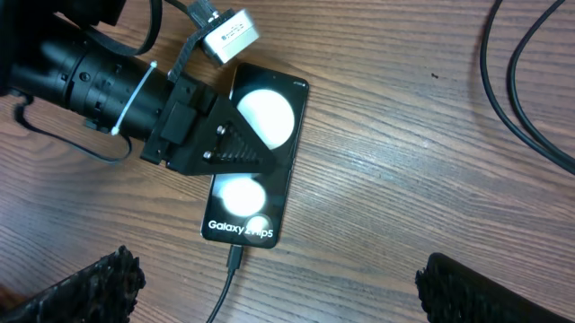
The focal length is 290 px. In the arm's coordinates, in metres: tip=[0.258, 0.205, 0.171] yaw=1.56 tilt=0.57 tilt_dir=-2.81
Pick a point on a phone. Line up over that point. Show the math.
Phone: at (268, 95)
Going straight down, the gripper lands at: (327, 218)
Error right in the image ≈ -0.056 m
Error up in the image ≈ 0.117 m
Image right, in the arm's axes = (cos(yaw), sin(yaw)) = (cos(1.56), sin(1.56)) = (0.011, 1.000)
Image up, in the arm's axes = (-sin(yaw), cos(yaw)) = (-1.000, 0.011)
Move = error right · image right + error up · image up = -0.056 · (0.011, 1.000) + 0.117 · (-1.000, 0.011) = (-0.118, -0.055) m
Target = tip + move = (0.258, 0.205) + (-0.118, -0.055) = (0.140, 0.150) m
Length of the move = √((-0.118)² + (-0.055)²) = 0.130 m
Already lined up (within 0.02 m)? 0.130 ≥ 0.02, so no
